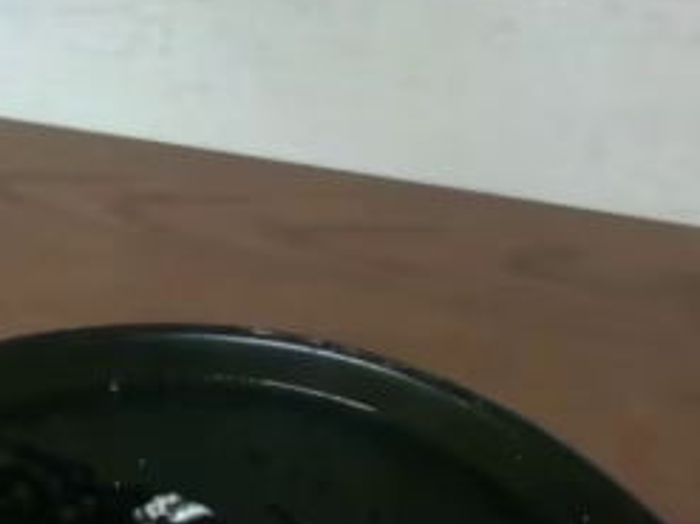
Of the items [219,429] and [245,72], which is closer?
[219,429]

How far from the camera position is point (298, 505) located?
336 mm

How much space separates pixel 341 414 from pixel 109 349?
10.3cm

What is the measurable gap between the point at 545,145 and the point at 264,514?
36.2cm

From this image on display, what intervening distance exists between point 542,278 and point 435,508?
0.217 meters

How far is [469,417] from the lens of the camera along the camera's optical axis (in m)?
0.378

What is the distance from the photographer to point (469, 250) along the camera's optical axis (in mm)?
552

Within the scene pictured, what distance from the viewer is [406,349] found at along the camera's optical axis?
451 mm

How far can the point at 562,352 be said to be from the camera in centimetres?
46.6

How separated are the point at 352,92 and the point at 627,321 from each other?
23.2 cm

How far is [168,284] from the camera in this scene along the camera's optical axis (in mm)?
477

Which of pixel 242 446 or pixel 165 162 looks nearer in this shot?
pixel 242 446

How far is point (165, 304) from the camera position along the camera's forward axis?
0.460 meters

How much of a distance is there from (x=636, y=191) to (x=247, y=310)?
0.288m

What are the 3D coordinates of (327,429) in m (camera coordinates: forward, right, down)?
(0.375, -0.010, 0.068)

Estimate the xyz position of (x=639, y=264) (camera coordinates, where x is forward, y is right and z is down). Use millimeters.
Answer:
(563, 167, 2)

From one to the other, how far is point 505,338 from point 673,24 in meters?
0.232

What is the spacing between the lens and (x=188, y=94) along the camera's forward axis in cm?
63.0

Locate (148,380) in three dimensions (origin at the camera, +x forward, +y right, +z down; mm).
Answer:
(384, -86, 51)

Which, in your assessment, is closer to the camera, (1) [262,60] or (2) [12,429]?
(2) [12,429]

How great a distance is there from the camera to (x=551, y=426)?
1.355 feet
